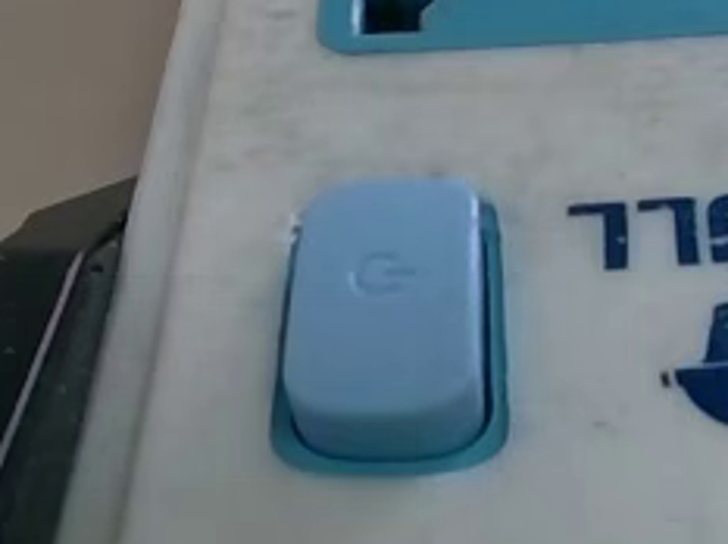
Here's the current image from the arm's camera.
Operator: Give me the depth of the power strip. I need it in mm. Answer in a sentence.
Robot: The camera is 63 millimeters from the power strip.
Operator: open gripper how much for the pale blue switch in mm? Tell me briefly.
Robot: About 11 millimeters across.
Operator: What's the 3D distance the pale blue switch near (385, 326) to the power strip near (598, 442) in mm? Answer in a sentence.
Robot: It comes to 13 millimeters.
